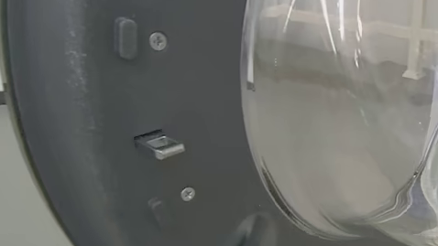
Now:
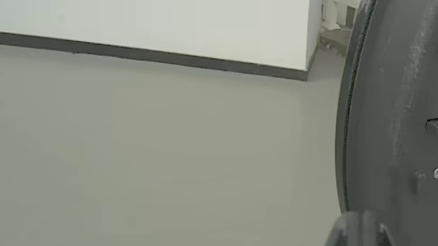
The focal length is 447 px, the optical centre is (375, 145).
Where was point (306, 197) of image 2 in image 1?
hidden
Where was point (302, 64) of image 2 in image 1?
hidden
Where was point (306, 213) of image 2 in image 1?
hidden
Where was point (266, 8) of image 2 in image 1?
hidden
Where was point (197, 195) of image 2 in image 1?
out of view
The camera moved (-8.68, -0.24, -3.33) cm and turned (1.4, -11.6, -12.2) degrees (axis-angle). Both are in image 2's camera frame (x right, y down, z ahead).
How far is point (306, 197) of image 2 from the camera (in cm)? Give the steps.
In image 1: hidden, so can't triangulate
Depth by eye: about 93.2 cm
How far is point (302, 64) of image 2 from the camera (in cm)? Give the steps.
In image 1: hidden, so can't triangulate
Depth by eye: about 159.2 cm
